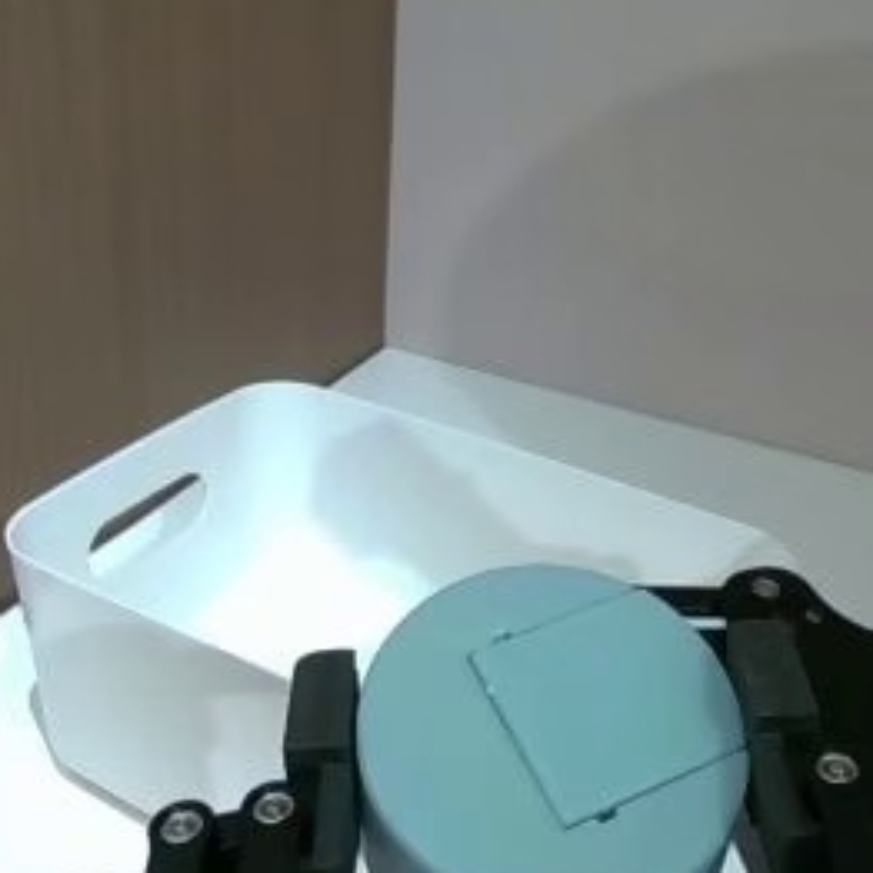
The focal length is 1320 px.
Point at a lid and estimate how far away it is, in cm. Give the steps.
Pixel: (548, 724)
Opposite edges: (363, 774), (742, 750)
Span in the image = √((742 - 363)² + (774 - 750)²) = 380 px
Real span ≈ 4.8 cm
Distance from the camera = focal length × real span / span in the image = 1320 × 4.8 / 380 = 16.7 cm
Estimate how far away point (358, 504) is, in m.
0.69
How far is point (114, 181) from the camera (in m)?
0.69
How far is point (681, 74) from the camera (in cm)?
82.9
